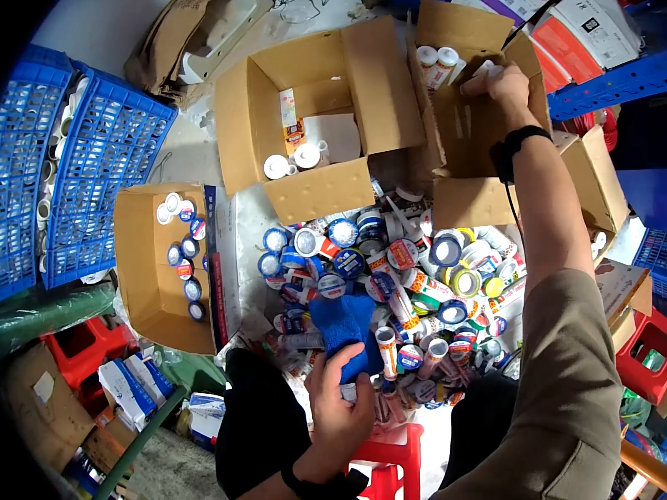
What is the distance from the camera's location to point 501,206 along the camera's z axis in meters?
0.421

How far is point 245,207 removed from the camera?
713 mm

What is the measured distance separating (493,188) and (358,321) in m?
0.351

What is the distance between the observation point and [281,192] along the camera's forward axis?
46.2 centimetres

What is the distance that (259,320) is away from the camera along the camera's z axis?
754 mm

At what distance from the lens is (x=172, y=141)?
0.695m

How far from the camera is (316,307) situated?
1.211 ft

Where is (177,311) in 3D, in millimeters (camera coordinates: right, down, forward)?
(-568, 218, 779)

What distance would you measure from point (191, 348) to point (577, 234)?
107.1 cm

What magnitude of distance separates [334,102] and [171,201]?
1.893 ft

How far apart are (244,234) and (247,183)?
285 mm

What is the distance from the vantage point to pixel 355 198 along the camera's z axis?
0.474 metres

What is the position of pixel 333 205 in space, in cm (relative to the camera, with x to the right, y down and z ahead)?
(-0.1, -8.4, 48.1)

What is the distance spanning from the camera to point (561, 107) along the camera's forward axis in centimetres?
37.2

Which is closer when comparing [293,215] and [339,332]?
[339,332]

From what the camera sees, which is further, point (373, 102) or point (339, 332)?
point (373, 102)

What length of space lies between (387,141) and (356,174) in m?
0.080

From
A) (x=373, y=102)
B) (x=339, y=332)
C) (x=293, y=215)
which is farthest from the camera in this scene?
(x=293, y=215)

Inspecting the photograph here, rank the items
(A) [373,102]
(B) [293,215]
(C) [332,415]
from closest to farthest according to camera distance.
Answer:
(C) [332,415]
(A) [373,102]
(B) [293,215]

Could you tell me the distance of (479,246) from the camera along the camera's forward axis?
1.769ft

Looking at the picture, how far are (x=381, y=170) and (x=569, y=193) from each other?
1.567ft

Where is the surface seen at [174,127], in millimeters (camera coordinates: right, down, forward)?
(-566, -410, 690)
